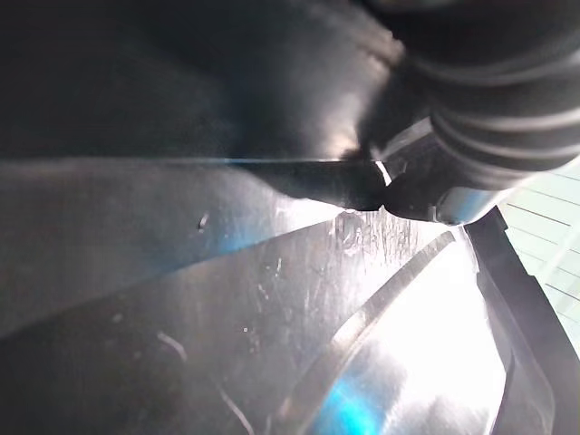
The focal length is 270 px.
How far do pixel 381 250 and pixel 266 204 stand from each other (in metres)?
0.061

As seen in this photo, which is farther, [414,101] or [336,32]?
[414,101]

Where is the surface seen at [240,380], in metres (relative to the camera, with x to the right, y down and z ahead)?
(-0.016, 0.042, 0.076)

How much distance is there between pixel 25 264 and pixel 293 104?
6.4 centimetres

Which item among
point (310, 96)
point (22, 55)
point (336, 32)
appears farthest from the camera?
point (310, 96)

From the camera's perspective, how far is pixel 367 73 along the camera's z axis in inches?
2.59

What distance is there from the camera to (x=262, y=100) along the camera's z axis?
64mm

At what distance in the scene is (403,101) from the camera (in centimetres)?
7.8

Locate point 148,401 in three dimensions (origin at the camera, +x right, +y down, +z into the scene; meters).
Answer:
(-0.033, 0.038, 0.060)

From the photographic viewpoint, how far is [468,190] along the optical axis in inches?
3.50

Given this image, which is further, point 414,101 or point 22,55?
point 414,101

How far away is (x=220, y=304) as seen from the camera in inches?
2.82

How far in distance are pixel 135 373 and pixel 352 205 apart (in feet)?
0.272

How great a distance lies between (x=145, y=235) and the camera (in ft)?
0.183

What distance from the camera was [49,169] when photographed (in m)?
0.042

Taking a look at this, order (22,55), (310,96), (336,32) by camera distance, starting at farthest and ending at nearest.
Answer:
(310,96) > (336,32) > (22,55)

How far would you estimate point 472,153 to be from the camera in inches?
2.79

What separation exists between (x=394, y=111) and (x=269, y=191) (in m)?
0.045

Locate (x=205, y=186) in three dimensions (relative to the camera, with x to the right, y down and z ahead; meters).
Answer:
(-0.024, -0.010, 0.069)

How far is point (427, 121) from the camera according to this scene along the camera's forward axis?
3.62 inches

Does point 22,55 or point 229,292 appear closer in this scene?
point 22,55

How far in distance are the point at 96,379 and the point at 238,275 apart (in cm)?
3.6

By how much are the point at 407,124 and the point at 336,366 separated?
0.282 feet
